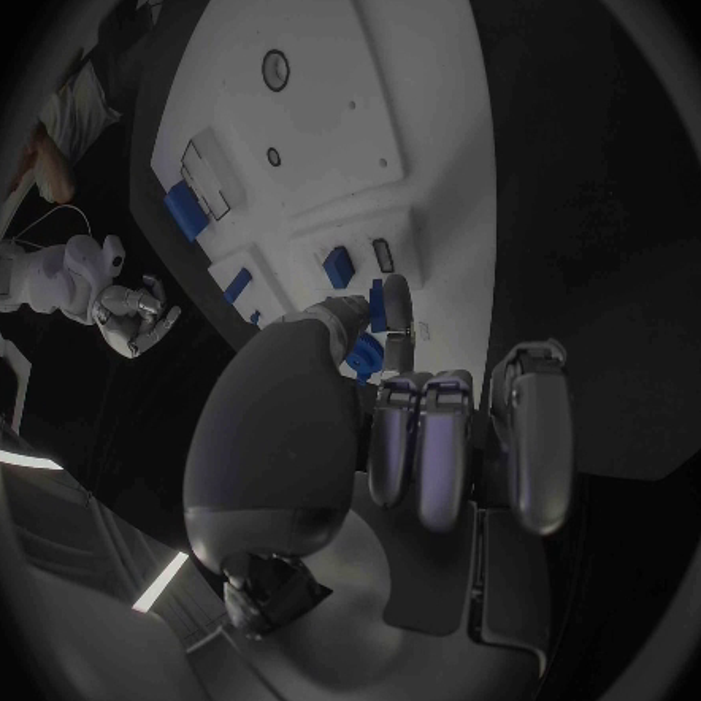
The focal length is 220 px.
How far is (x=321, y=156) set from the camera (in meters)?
0.115

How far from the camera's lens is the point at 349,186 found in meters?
0.122

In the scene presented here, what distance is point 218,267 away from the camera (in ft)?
0.898

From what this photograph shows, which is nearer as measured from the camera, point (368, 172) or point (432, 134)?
point (432, 134)

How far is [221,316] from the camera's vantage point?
0.486 metres

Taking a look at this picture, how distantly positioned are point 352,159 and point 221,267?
243 mm

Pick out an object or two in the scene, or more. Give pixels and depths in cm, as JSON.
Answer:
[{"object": "board", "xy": [352, 114], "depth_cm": 9.0}]

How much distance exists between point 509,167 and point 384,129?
0.225 ft

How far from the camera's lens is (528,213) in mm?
87

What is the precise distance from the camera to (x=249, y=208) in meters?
0.185

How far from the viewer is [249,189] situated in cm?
16.8

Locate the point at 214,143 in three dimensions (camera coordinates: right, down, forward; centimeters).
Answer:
(-12.4, -14.8, 13.9)

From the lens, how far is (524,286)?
117 millimetres

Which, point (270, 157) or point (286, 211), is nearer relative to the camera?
point (270, 157)

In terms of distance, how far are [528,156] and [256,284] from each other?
0.919 feet

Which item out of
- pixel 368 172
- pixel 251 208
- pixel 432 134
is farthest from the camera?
pixel 251 208

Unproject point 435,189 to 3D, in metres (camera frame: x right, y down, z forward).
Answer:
(0.048, -0.075, 0.106)

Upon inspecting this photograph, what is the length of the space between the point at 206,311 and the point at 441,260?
2.008 feet
